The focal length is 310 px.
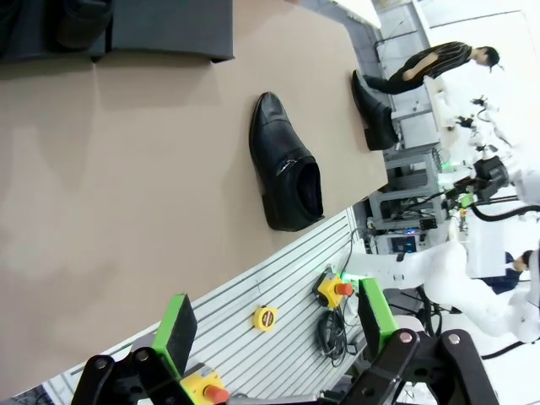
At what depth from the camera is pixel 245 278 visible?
707 millimetres

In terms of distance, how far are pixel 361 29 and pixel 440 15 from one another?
1.101 m

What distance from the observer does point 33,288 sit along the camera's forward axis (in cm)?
27.6

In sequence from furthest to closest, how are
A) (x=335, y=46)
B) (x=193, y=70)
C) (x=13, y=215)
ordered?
(x=335, y=46), (x=193, y=70), (x=13, y=215)

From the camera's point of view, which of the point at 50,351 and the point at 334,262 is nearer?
the point at 50,351

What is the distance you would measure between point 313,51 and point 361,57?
3115 mm

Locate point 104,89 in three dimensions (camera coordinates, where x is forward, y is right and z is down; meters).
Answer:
(0.361, -0.231, -0.164)

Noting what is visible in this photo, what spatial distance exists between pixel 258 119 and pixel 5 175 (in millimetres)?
430

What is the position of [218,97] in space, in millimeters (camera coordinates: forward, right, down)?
(513, -93, -195)

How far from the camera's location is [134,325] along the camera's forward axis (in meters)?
0.369

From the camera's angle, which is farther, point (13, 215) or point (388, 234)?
point (388, 234)

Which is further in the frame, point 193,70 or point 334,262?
point 334,262

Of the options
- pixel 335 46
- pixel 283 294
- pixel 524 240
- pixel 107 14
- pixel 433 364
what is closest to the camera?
pixel 433 364

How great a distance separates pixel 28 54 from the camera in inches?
9.04

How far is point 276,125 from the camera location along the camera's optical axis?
1.831ft

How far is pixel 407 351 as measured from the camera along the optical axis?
0.284 ft

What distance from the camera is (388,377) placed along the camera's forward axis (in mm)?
77

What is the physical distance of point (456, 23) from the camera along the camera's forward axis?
8.893ft

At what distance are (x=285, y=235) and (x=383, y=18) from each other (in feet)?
13.536

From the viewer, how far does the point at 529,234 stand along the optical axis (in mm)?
2267

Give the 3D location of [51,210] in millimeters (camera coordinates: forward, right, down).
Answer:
(305, -264, 3)

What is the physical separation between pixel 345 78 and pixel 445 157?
2183 mm

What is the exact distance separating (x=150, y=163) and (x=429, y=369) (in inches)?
16.32
